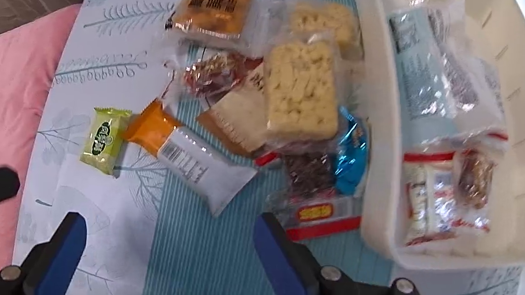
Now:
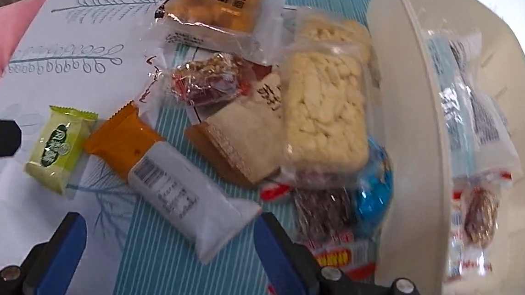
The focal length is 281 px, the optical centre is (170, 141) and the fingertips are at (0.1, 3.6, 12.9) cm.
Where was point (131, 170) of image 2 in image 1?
[158, 151]
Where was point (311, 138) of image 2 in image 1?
[285, 116]
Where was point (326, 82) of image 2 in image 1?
[298, 68]
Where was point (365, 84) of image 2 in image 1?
[335, 64]
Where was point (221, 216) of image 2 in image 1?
[226, 180]
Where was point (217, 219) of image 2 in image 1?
[223, 182]
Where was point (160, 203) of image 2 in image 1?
[181, 173]
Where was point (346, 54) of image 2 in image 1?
[320, 40]
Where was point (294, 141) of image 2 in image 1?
[272, 119]
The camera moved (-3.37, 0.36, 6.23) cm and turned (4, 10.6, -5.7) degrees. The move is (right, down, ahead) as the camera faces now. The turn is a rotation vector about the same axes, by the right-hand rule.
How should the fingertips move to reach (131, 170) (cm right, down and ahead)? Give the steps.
In image 1: (158, 151)
Lens distortion: small
With the camera's turn undone = (158, 151) rotated by (-4, -10.6, 5.7) degrees = (103, 167)
Disparity in x = 103 - 131 = -28 px
Pixels from centre = 103 - 170 = -67 px
Depth = (focal length * move right - pixels from centre * move ahead) / disparity = (281 * (-3.37) - (-67) * 6.23) / (-28) = (-946.97 - (-417.41)) / (-28) = -529.56 / (-28) = 18.9 cm
Right of the camera = (x - centre x) * depth / focal length = (131 - 170) * 18.9 / 281 = -2.6 cm
Down from the camera = (y - centre y) * depth / focal length = (170 - 141) * 18.9 / 281 = 2.0 cm
Offset = (right, down, depth) - fingertips = (-2.6, 2.0, 18.9) - (0.1, 3.6, 12.9) = (-2.7, -1.6, 6.0) cm
Between the fingers? no
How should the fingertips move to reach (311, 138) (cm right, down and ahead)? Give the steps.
In image 1: (285, 116)
Lens distortion: significant, but it mostly cancels in the depth
With the camera's turn undone = (285, 116) rotated by (-4, -10.6, 5.7) degrees = (229, 145)
Disparity in x = 229 - 311 = -82 px
Pixels from centre = 229 - 170 = 59 px
Depth = (focal length * move right - pixels from centre * move ahead) / disparity = (281 * (-3.37) - 59 * 6.23) / (-82) = (-946.97 - 367.57) / (-82) = -1314.54 / (-82) = 16.0 cm
Right of the camera ≈ 8.8 cm
Down from the camera ≈ -0.2 cm
Offset = (right, down, depth) - fingertips = (8.8, -0.2, 16.0) - (0.1, 3.6, 12.9) = (8.7, -3.8, 3.1) cm
Between the fingers? no
